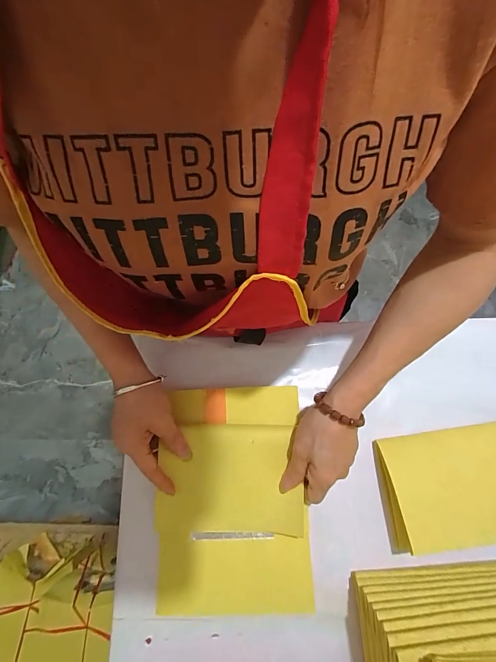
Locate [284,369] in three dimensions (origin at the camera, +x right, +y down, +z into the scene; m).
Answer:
(0.046, 0.049, 0.424)

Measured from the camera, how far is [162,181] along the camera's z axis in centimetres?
16.5

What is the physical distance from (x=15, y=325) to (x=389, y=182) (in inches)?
64.58

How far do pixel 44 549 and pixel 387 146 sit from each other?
4.456 ft

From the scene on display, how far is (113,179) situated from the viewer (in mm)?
163

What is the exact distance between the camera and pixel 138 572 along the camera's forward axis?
0.359 m

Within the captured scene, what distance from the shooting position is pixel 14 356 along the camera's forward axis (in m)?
1.389

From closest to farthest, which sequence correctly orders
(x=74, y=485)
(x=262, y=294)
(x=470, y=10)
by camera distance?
1. (x=470, y=10)
2. (x=262, y=294)
3. (x=74, y=485)

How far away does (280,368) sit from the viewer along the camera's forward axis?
0.426 m

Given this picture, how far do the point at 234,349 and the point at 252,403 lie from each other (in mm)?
79

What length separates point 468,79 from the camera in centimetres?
14.4

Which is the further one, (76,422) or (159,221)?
(76,422)

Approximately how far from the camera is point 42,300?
4.659 feet

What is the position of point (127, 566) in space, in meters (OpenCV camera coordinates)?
(-0.132, 0.257, 0.364)

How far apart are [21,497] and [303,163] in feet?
5.049

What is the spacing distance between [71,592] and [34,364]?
892mm

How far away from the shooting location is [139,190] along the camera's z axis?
0.548 feet

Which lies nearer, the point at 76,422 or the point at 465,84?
the point at 465,84

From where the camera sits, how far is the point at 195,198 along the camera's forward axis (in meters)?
0.171

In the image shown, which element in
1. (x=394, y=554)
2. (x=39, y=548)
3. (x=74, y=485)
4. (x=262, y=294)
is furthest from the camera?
(x=74, y=485)

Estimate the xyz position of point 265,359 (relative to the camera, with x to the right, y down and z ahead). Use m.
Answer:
(0.023, 0.037, 0.435)

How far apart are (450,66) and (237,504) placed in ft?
1.264
